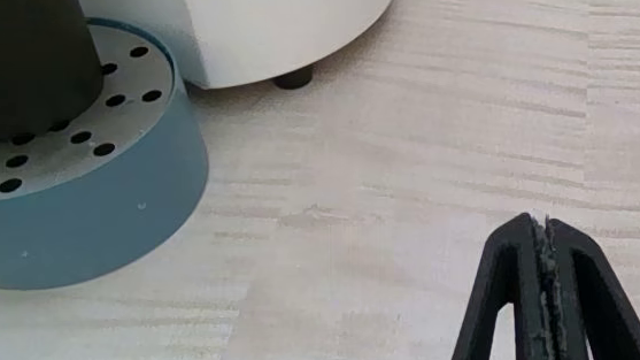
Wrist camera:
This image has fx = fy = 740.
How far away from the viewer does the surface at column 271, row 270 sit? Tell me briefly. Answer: The camera is 31.4 cm from the surface at column 271, row 270.
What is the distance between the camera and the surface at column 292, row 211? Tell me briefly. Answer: Roughly 34.0 cm.
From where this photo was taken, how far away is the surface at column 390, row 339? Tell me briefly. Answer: I'd estimate 27.9 cm.
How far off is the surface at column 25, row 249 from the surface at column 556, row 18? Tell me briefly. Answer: 29.9 cm or so.
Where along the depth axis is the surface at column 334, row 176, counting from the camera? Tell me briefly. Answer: Depth: 35.2 cm.
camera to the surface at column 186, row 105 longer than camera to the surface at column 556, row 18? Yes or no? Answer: No
